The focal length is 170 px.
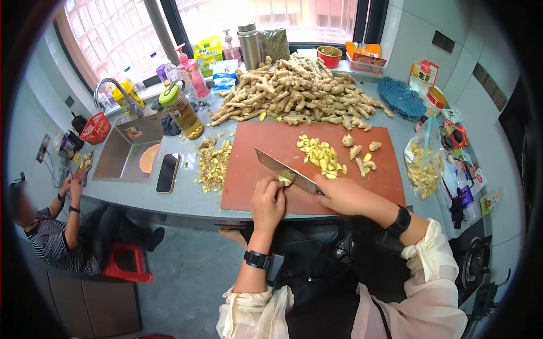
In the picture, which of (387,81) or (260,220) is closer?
(260,220)

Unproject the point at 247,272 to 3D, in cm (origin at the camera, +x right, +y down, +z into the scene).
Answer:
(-5.6, 24.5, 33.9)

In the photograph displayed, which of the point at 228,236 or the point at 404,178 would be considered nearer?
the point at 404,178

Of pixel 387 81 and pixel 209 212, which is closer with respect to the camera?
pixel 209 212

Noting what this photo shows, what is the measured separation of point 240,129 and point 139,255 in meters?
1.436

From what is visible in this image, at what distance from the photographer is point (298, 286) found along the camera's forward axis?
0.397 metres

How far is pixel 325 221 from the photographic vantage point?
1.028 m

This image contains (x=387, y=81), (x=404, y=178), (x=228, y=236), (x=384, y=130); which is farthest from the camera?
(x=228, y=236)

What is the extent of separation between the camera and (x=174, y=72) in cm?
58.0

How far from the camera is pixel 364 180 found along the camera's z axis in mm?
437

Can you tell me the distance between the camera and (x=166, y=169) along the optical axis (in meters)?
0.523

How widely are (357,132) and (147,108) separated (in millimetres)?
1029

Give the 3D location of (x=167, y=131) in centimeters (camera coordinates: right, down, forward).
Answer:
(-42.2, -13.7, 59.9)

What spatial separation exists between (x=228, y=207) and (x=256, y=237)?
118mm

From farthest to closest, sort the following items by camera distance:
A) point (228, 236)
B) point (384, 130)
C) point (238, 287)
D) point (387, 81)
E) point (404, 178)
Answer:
1. point (228, 236)
2. point (387, 81)
3. point (384, 130)
4. point (404, 178)
5. point (238, 287)

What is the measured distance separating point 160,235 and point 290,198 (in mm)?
1350

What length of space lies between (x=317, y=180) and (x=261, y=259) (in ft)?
0.713

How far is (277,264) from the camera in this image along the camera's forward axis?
1.117 feet

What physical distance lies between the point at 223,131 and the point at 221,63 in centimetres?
37.0

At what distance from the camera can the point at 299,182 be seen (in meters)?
0.457

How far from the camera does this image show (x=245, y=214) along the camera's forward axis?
44.3 cm

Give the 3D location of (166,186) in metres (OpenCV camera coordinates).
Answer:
(-0.350, 0.071, 0.495)

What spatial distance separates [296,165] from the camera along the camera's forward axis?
48.1 cm
